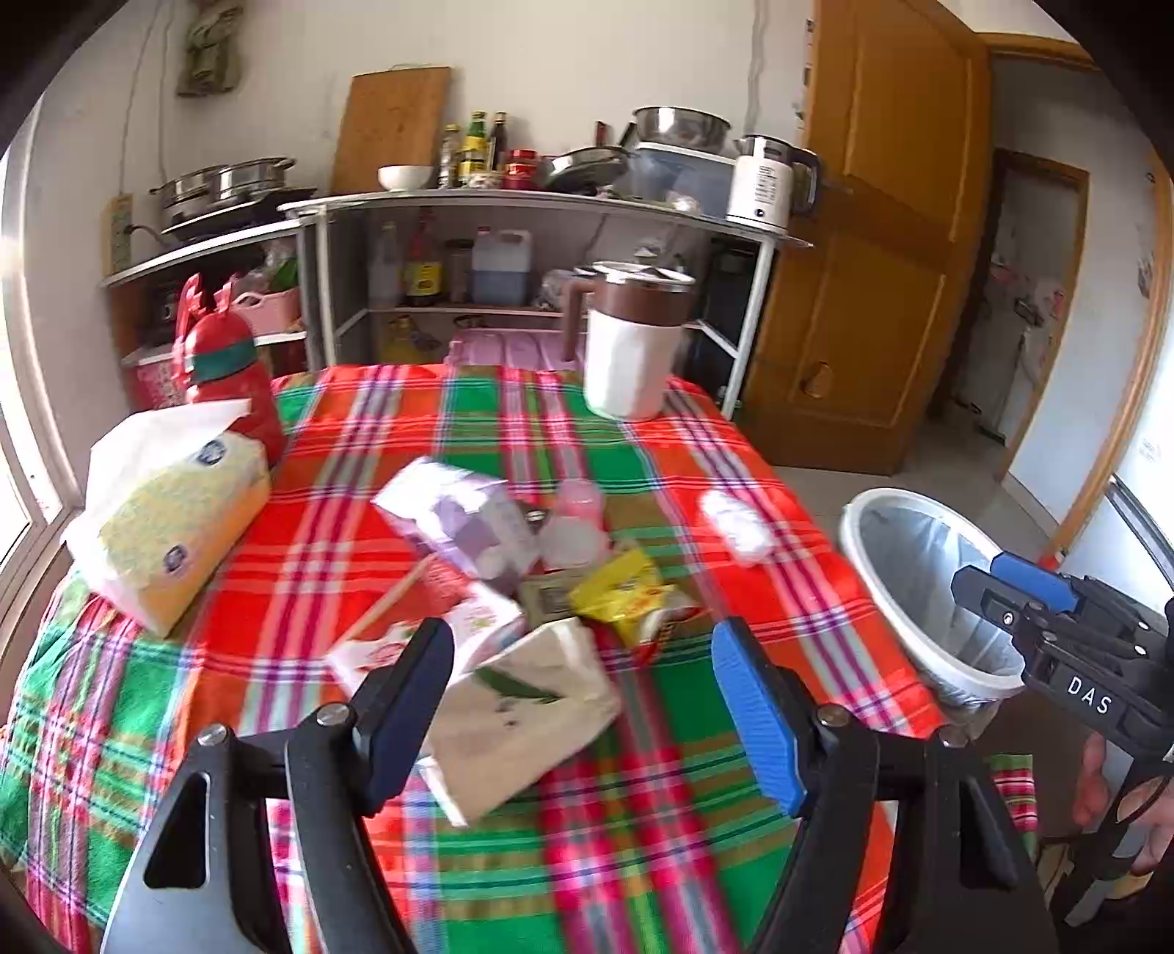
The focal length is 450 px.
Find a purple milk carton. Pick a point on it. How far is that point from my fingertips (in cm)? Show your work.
Where the fingertips would meet: pixel (580, 622), depth ~ 13.1 cm
Purple milk carton: pixel (467, 514), depth ~ 18.2 cm
Forward = object depth - fingertip depth = 18.2 - 13.1 = 5.1 cm
Right of the fingertips ~ -4.7 cm
Down from the fingertips ~ -3.1 cm
Straight-line distance = sqrt(forward**2 + right**2 + down**2) = sqrt(5.1**2 + (-4.7)**2 + (-3.1)**2) = 7.6 cm
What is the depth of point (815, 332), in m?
1.122
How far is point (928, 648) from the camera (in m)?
0.219
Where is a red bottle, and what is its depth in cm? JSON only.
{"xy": [213, 362], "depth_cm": 23.1}
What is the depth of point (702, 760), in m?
0.171
